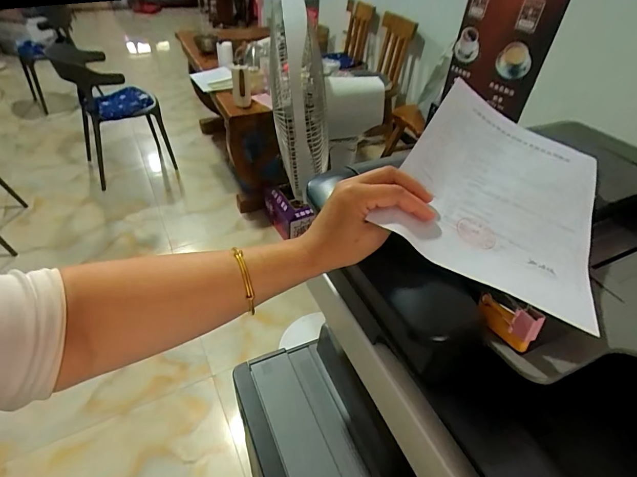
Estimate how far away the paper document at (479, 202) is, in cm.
39.3
